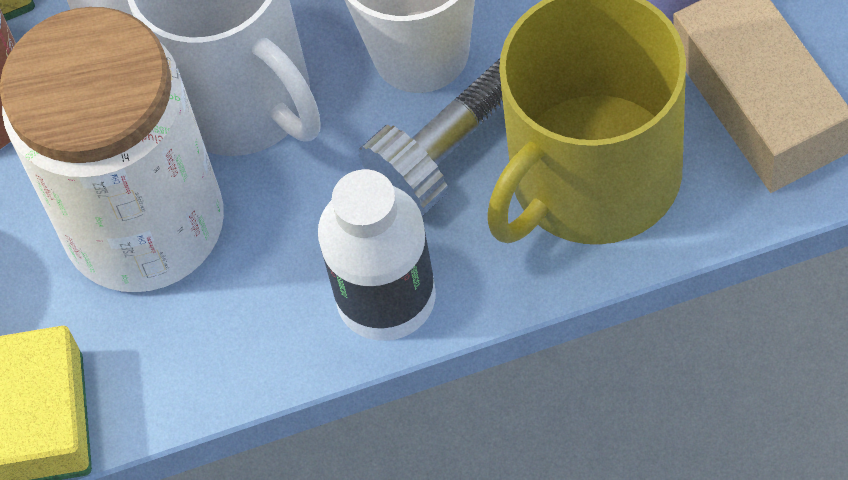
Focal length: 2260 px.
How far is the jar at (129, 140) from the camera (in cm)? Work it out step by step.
Real size: about 8.4 cm
Edge pixels: (35, 187), (191, 110)
Size in the image = sqrt((191 - 35)^2 + (187 - 110)^2) = 174 px
Depth = focal length * real size / size in the image = 2260 * 8.4 / 174 = 109.1 cm
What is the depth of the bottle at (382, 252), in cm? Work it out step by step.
Real size: about 5.0 cm
Edge pixels: (326, 267), (426, 242)
Size in the image = sqrt((426 - 326)^2 + (267 - 242)^2) = 103 px
Depth = focal length * real size / size in the image = 2260 * 5.0 / 103 = 109.7 cm
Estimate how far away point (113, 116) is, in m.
1.05
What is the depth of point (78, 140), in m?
1.05
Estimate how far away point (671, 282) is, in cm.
115.5
